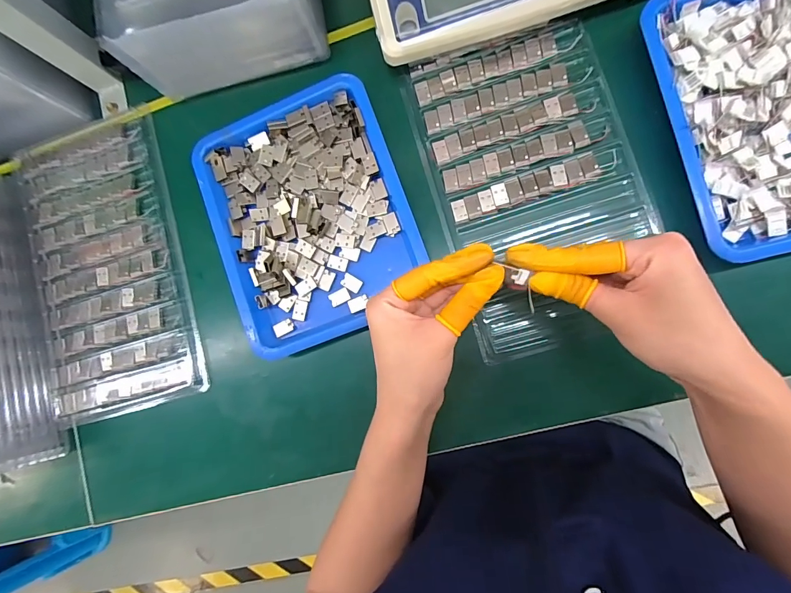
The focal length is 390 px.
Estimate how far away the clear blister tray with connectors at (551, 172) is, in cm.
32.7
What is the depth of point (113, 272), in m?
0.378
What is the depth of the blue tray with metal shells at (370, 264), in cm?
34.4
